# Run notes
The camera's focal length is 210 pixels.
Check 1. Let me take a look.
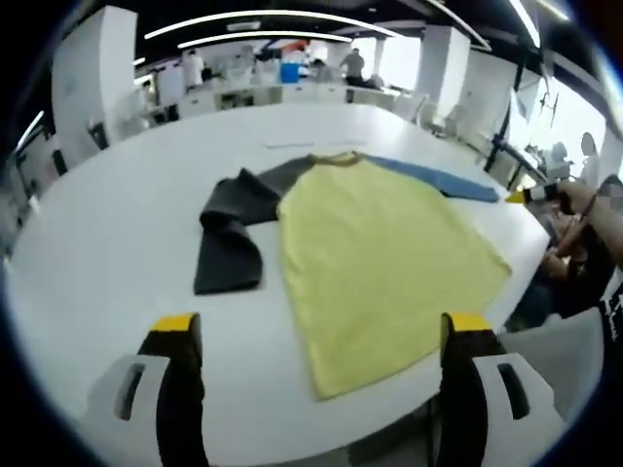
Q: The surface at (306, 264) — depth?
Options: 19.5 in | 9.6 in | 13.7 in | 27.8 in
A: 9.6 in
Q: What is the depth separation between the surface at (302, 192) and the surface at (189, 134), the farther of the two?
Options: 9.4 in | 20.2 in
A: 9.4 in
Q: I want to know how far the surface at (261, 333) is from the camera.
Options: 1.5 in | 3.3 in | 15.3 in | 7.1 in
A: 7.1 in
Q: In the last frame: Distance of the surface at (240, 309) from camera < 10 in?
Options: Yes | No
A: Yes
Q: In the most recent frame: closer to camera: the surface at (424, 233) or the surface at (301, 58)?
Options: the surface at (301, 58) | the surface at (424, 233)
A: the surface at (424, 233)
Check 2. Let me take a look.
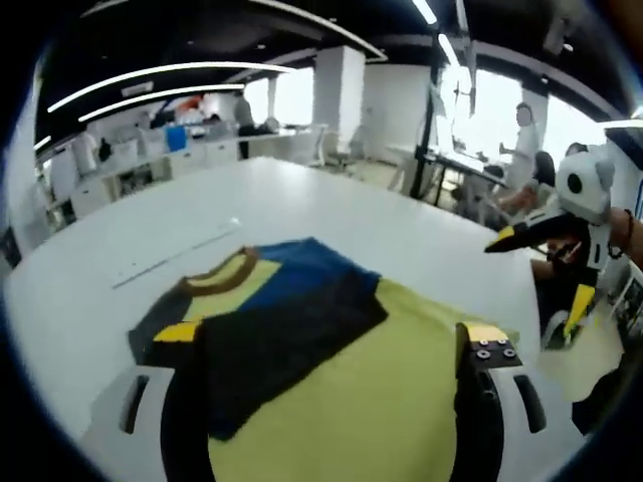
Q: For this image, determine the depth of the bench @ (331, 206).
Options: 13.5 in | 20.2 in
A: 20.2 in
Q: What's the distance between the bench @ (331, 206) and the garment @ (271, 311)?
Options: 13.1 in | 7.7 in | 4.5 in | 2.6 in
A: 13.1 in
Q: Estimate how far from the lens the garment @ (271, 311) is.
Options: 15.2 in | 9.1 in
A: 9.1 in
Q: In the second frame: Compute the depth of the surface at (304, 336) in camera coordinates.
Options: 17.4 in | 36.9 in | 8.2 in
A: 8.2 in
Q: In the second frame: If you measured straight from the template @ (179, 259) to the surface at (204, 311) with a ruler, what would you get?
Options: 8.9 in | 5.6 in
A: 5.6 in
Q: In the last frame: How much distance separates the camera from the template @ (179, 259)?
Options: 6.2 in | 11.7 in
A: 11.7 in
